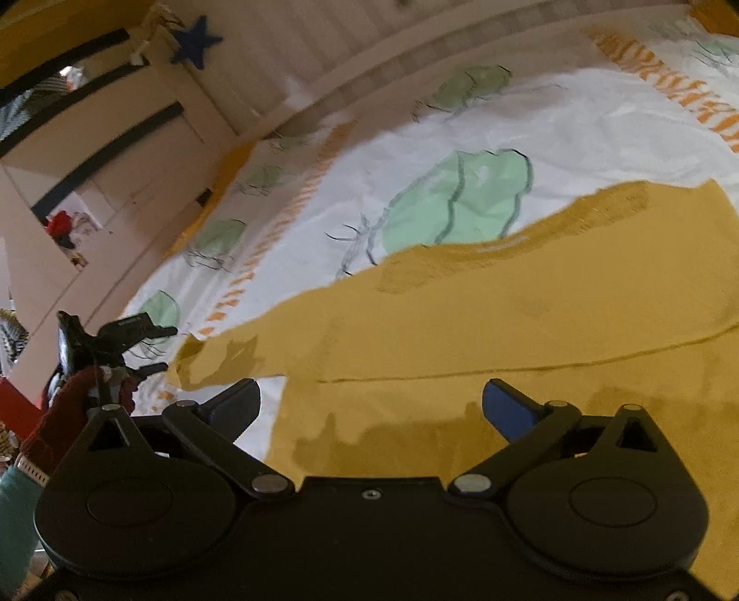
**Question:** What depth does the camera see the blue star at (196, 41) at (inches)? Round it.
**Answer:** ~38 in

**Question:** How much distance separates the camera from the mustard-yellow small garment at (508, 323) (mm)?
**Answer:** ~244 mm

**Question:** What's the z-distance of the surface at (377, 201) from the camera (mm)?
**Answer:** ~573 mm

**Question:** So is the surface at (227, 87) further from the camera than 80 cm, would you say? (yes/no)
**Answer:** Yes

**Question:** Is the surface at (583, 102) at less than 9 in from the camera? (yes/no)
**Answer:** No

